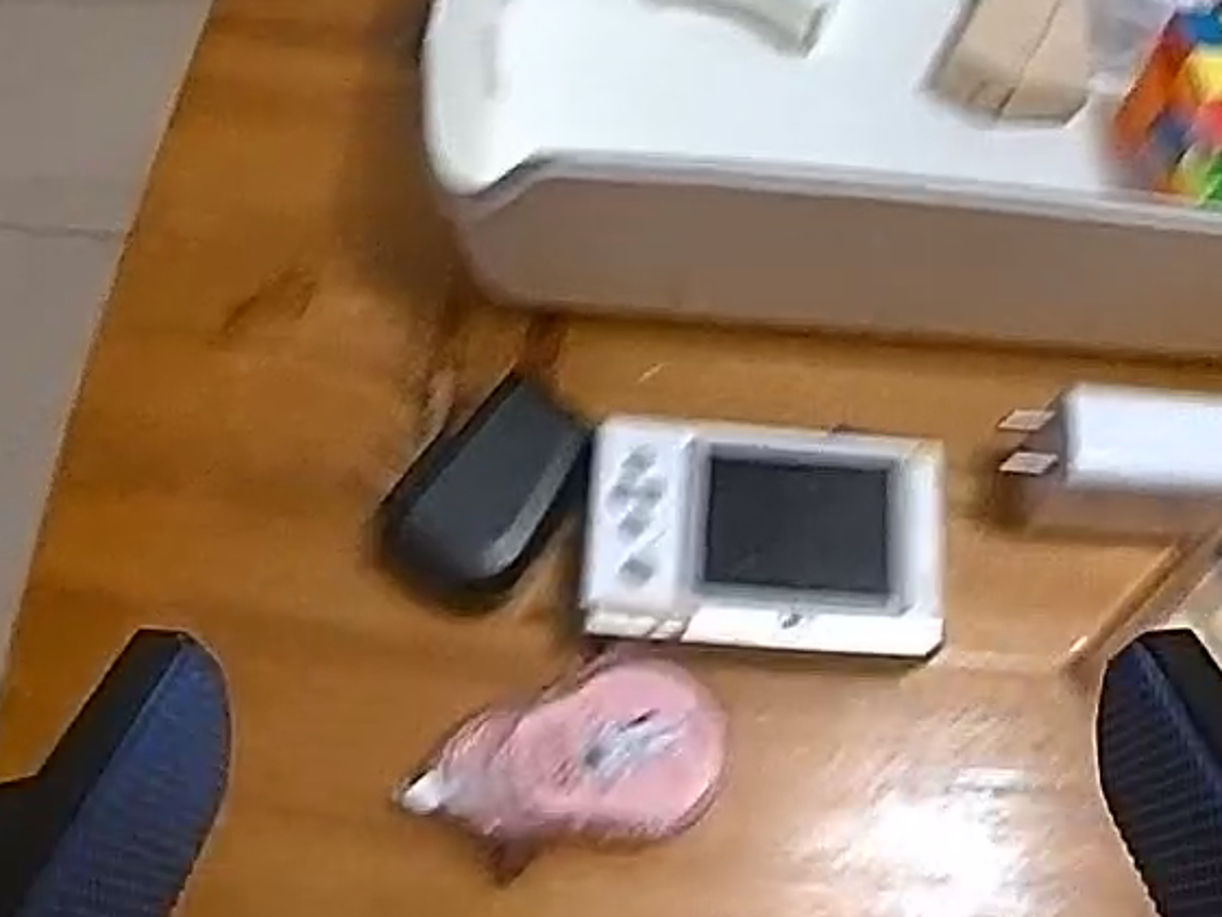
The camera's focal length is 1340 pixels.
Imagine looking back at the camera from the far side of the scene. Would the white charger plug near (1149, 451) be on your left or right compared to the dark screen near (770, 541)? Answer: Left
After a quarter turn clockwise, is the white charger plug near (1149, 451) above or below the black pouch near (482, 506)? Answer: Below
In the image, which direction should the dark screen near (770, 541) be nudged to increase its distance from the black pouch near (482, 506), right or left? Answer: Right
